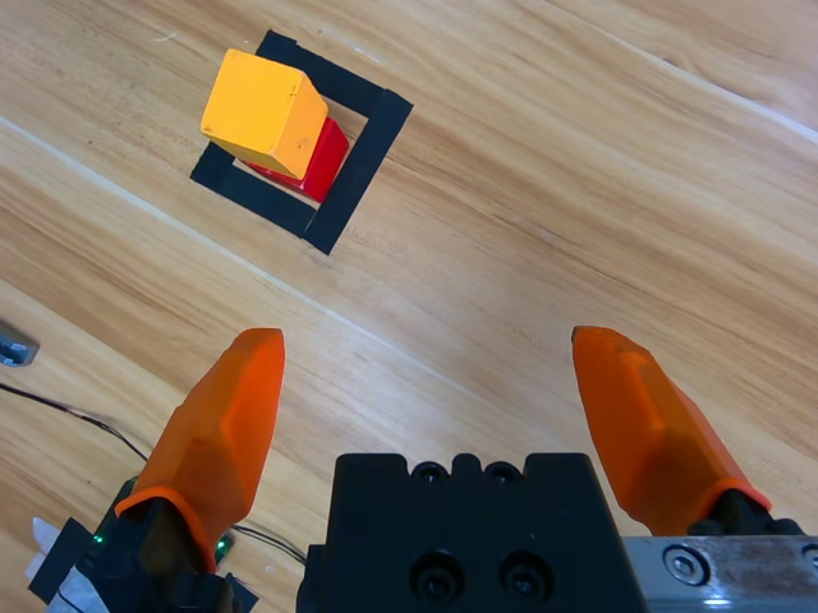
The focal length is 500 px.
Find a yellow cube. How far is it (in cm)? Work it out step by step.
Pixel: (265, 114)
Edge pixels: (211, 93), (320, 132)
Size in pixels = sqrt((320 - 211)^2 + (132 - 93)^2) = 116 px
Real size: about 5.2 cm
Distance = focal length * real size / size in pixels = 500 * 5.2 / 116 = 22.4 cm
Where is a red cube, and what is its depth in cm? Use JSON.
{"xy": [334, 146], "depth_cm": 27.5}
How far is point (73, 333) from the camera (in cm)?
31.7
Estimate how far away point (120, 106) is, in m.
0.314
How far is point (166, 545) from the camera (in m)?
0.080
